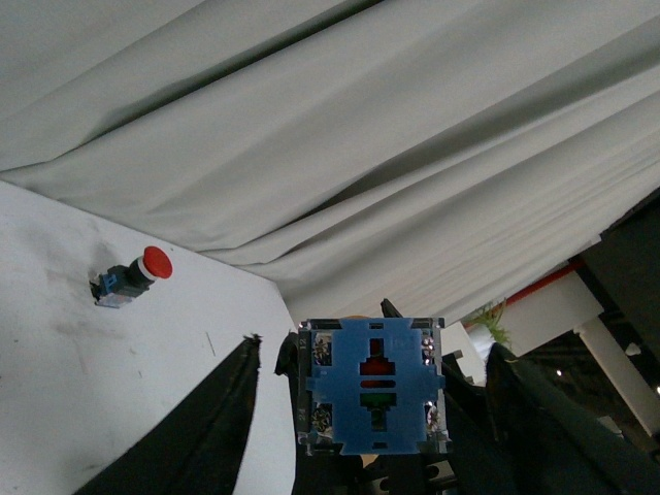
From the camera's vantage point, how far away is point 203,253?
69.1 cm

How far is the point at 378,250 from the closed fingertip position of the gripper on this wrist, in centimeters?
84.4

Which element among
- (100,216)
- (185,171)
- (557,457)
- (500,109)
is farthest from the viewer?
(500,109)

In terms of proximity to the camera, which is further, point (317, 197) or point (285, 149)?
point (317, 197)

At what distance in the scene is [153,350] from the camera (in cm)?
46.1

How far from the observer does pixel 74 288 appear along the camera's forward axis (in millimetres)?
402

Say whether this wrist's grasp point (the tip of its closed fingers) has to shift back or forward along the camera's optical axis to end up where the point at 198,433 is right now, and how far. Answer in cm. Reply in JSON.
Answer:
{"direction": "back", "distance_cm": 3.4}

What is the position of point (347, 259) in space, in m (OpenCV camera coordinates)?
(0.037, 0.014, 0.929)

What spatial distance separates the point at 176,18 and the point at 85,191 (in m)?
0.24

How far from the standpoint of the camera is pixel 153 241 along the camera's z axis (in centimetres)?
57.7

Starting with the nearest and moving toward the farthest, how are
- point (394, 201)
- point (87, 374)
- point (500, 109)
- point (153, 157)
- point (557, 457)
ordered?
point (557, 457), point (87, 374), point (153, 157), point (500, 109), point (394, 201)

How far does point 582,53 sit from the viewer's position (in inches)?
20.46

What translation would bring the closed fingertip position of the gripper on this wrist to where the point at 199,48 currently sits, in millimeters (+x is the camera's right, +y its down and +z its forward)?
(-110, -178, 212)

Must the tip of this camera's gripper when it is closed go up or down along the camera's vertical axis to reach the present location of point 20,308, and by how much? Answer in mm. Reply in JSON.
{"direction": "down", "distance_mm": 25}

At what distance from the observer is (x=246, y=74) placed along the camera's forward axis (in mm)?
357

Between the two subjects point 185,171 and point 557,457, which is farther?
point 185,171

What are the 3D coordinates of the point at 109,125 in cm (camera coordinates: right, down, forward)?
(-19.3, -11.2, 35.7)

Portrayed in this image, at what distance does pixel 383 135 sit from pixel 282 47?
21.9cm

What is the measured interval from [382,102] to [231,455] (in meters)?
0.47

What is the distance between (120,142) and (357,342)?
0.36 meters

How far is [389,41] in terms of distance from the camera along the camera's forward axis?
0.39m

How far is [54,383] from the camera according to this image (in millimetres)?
331

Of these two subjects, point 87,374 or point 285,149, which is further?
point 285,149

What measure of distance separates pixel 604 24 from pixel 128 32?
53.0 cm

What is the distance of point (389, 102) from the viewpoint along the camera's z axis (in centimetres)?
49.2

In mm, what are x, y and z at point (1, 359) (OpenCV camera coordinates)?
(-244, 79, 302)

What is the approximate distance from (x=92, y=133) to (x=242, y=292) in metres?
0.48
